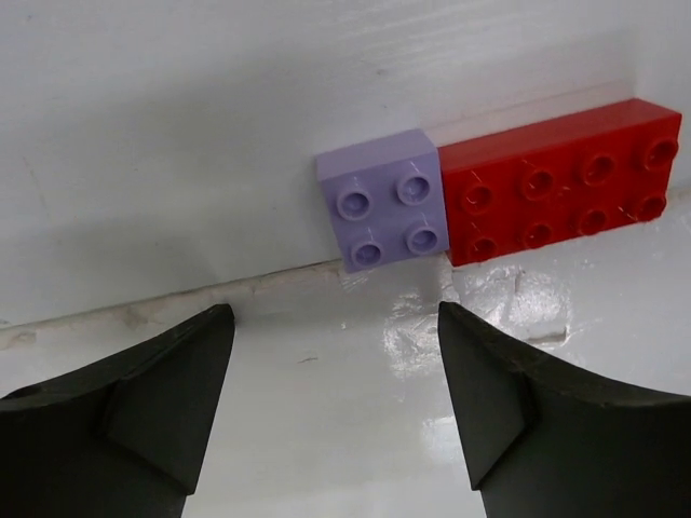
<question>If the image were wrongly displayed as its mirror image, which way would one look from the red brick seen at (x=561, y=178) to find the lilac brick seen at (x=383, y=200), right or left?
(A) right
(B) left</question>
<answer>A</answer>
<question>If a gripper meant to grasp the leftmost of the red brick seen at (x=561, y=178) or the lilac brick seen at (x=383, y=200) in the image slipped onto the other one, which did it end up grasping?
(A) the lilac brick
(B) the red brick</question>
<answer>B</answer>
